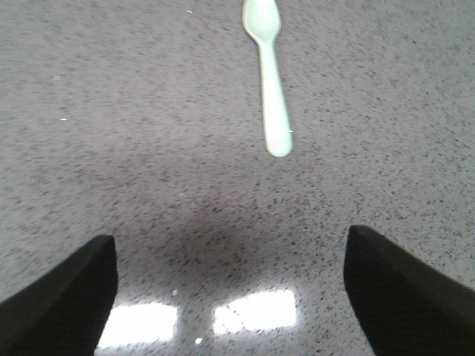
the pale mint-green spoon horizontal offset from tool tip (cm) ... right 3.3
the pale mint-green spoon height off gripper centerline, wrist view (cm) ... up 7.0
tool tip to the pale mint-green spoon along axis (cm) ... 25.3
